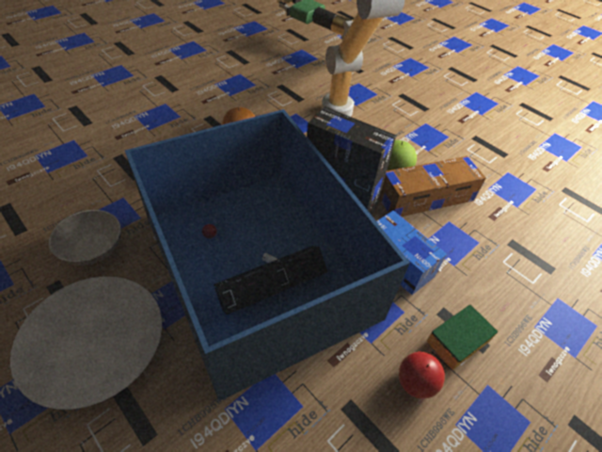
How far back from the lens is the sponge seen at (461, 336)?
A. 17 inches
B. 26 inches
B.
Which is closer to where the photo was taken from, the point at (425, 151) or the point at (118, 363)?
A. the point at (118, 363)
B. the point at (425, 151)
A.
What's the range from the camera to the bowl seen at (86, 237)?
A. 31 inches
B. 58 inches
A.
